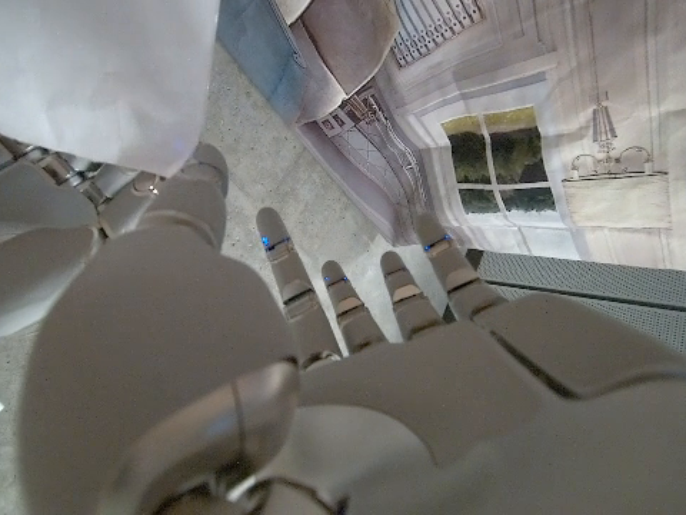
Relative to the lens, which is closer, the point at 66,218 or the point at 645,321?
the point at 66,218

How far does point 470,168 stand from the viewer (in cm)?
61.9

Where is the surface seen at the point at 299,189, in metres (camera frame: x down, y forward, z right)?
(-0.177, 0.901, -0.127)

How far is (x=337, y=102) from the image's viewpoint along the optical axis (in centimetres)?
66.2

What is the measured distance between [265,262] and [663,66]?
74.9 cm

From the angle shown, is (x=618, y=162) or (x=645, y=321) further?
(x=645, y=321)

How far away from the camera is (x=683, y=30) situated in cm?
34.7

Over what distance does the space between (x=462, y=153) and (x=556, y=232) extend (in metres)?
0.220

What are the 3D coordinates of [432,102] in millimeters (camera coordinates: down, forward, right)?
(-249, 578, 153)

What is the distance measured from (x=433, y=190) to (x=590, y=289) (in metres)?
0.946

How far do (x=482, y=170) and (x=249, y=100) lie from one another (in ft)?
1.801

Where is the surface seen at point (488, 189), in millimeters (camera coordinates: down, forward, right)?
(-115, 619, 266)

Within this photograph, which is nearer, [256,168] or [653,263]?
[653,263]

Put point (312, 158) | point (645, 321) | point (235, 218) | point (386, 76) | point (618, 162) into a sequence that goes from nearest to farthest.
point (618, 162) < point (386, 76) < point (235, 218) < point (312, 158) < point (645, 321)

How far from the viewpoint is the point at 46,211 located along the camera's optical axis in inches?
6.43

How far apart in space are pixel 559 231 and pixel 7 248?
0.732m

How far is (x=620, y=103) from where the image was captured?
16.28 inches

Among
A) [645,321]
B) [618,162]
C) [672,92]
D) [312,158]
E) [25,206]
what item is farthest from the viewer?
[645,321]

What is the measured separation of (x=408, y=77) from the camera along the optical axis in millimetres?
559

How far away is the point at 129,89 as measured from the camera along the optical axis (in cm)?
12.6

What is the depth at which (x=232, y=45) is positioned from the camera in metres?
0.681

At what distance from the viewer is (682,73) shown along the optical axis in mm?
367

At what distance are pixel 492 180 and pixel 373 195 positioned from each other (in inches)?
14.25
